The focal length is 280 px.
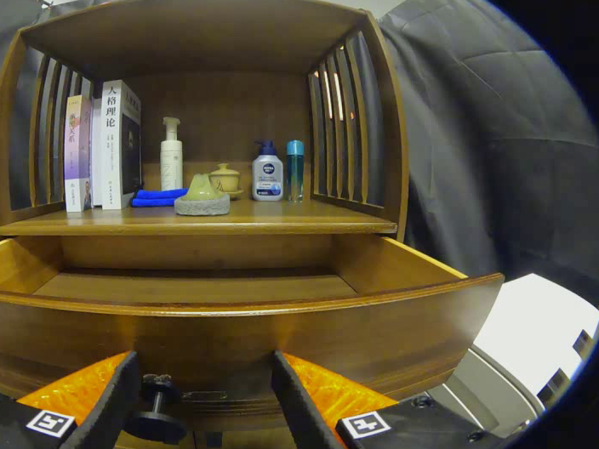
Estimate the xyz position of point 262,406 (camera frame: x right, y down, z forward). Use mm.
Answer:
(-13, 125, 133)

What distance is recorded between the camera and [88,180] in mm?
372

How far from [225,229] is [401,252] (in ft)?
0.647

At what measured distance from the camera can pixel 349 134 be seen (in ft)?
1.506

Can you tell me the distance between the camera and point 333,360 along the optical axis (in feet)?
0.467

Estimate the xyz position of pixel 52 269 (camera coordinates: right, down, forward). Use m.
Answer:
(-0.379, 0.078, 0.303)

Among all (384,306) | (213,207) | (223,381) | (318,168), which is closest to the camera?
(223,381)

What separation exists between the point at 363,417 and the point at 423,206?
1.064 m

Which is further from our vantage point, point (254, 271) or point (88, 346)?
point (254, 271)

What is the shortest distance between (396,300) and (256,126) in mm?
564

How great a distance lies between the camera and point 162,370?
0.112 m

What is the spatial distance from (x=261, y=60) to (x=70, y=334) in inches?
25.40

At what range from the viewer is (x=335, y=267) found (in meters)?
0.470

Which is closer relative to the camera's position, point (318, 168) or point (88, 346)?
point (88, 346)

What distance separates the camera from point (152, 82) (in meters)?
0.511

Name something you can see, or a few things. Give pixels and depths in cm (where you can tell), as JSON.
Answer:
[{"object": "round dark knob", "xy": [156, 410]}, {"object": "drawer", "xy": [208, 335], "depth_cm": 11.7}, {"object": "blue cloth", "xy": [156, 196], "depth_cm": 42.1}, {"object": "bench", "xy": [197, 222], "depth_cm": 29.5}]

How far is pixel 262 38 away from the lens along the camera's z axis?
16.18 inches

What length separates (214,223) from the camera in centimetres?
29.3
